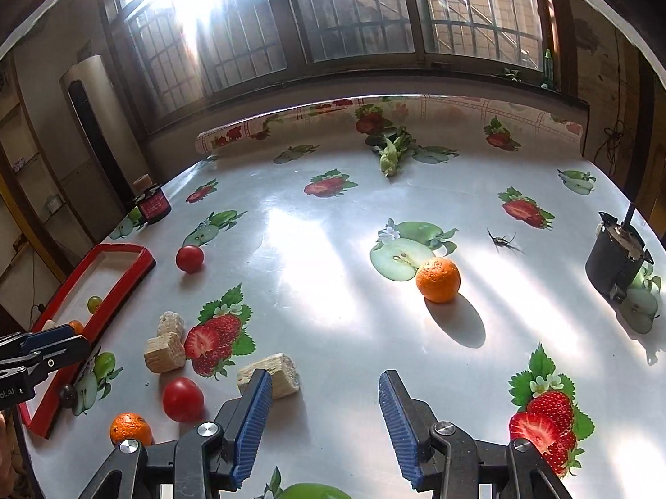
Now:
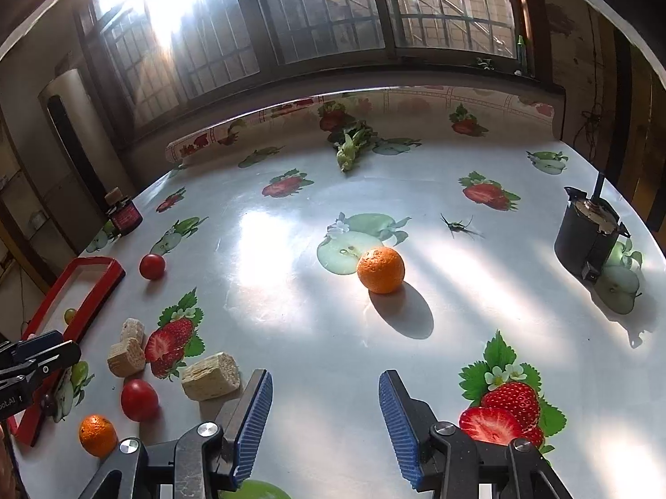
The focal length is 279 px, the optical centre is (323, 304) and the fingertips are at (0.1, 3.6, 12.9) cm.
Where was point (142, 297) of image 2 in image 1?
[177, 289]
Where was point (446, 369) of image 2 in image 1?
[498, 377]
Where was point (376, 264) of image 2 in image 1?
[437, 274]
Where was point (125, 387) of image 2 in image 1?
[166, 385]
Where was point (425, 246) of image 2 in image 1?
[472, 259]
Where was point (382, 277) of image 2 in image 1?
[441, 287]
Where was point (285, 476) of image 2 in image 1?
[347, 478]
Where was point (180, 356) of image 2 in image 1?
[227, 354]
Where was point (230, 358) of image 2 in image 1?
[288, 359]
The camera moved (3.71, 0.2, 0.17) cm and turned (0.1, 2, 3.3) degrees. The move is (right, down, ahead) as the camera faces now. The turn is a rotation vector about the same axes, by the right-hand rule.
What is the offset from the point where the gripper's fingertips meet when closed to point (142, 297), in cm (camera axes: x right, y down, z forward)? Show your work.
Match in image 1: (177, 289)
Lens distortion: too large to triangulate
Depth ≈ 27.8 cm
Right of the camera ≈ -21.4 cm
Down from the camera ≈ -0.9 cm
Offset = (right, down, depth) - fingertips = (-21.4, -0.9, 27.8) - (0.1, 3.6, 12.9) = (-21.5, -4.5, 14.9) cm
Between the fingers? no
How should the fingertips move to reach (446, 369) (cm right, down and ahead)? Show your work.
Match in image 1: (498, 377)
Lens distortion: too large to triangulate
Depth ≈ 15.8 cm
Right of the camera ≈ 7.7 cm
Down from the camera ≈ 4.0 cm
Offset = (right, down, depth) - fingertips = (7.7, 4.0, 15.8) - (0.1, 3.6, 12.9) = (7.6, 0.4, 2.9) cm
Between the fingers? no
